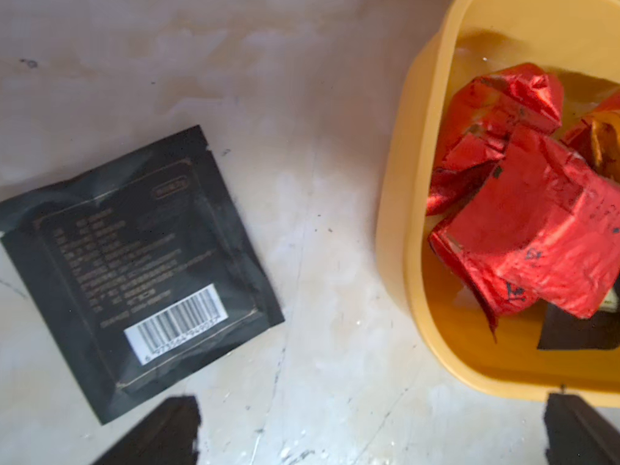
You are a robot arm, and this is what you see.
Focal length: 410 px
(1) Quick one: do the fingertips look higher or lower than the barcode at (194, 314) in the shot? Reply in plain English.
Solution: The fingertips are lower in the shot.
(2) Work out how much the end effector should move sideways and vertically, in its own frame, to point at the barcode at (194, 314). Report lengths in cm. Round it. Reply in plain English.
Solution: Aligning the claw with the barcode at (194, 314) in the tool frame takes 7cm left and 3cm down.
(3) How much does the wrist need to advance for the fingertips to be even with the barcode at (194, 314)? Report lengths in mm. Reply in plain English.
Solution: For the fingertips to be even with the barcode at (194, 314), the arm must advance 68mm.
